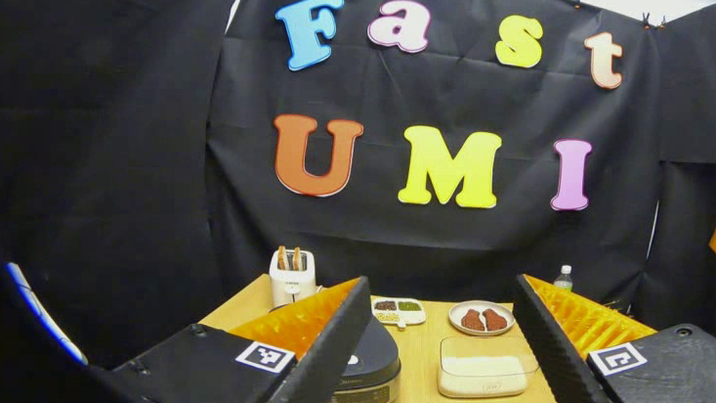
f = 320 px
**Question:** I want to know how far the rice cooker at pixel 366,371 is from the camera. (in centimetres) Use a full sentence.
**Answer:** The estimated depth of the rice cooker at pixel 366,371 from the camera is 38 centimeters.

**Question:** how far away is the spot at 370,147 from the rice cooker at pixel 366,371
(in centimetres) Use a full sentence.
**Answer:** The spot at 370,147 lies at a distance from the rice cooker at pixel 366,371 of about 80 centimeters.

**Question:** How far apart, point to point, are the spot at 611,224 and the spot at 371,245? (in centimetres) Use a full sentence.
**Answer:** The estimated distance from the spot at 371,245 to the spot at 611,224 is 85 centimeters.

**Question:** Which of the spot at 209,126 and the spot at 611,224 is at the greater distance from the camera? Use a full sentence.
**Answer:** Ranking the spot at 209,126 and the spot at 611,224 by depth, the farther comes out as the spot at 209,126.

**Question:** distance from the spot at 442,279 to the spot at 662,67? (in centimetres) Use a full sentence.
**Answer:** A straight line from the spot at 442,279 to the spot at 662,67 would be 127 centimeters long.

**Question:** What distance separates the spot at 662,67 from the camera? (in centimetres) Use a full sentence.
**Answer:** The distance from the camera to the spot at 662,67 is 64 centimeters.

**Question:** Now find how far the spot at 274,99 is from the spot at 209,126. (in centimetres) Use a full sentence.
**Answer:** The vector from the spot at 209,126 to the spot at 274,99 has a length of 28 centimeters.

